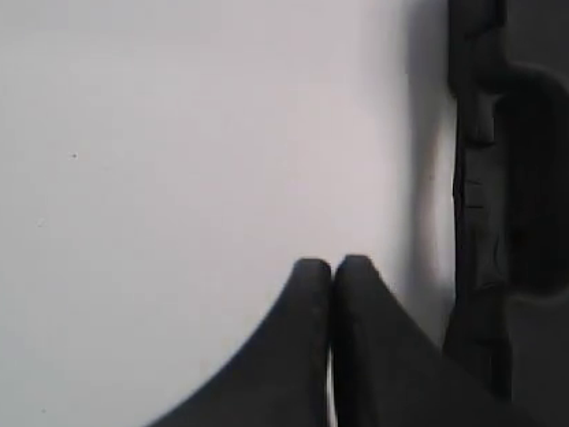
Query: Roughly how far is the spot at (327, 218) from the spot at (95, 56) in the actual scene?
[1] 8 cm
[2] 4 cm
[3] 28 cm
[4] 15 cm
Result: 4
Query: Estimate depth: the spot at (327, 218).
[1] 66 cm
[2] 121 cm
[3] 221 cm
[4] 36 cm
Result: 4
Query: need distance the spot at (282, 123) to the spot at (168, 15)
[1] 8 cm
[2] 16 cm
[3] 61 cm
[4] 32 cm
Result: 1
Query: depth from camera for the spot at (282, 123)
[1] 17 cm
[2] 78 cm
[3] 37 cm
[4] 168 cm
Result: 3
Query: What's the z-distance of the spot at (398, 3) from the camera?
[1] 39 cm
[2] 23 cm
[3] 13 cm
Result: 1
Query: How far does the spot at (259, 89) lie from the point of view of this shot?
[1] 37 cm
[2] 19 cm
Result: 1
